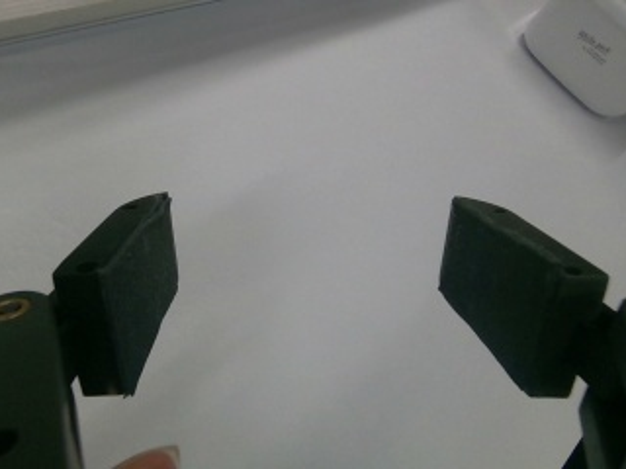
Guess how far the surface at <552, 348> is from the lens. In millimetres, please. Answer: 81 mm.
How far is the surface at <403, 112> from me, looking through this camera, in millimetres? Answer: 278 mm.
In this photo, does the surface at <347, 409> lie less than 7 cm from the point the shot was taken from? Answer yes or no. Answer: No.
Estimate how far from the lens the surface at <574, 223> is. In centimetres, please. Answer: 28.9 cm.
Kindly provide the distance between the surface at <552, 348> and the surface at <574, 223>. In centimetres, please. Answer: 24.4 cm.
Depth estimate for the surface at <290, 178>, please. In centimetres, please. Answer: 22.2 cm.
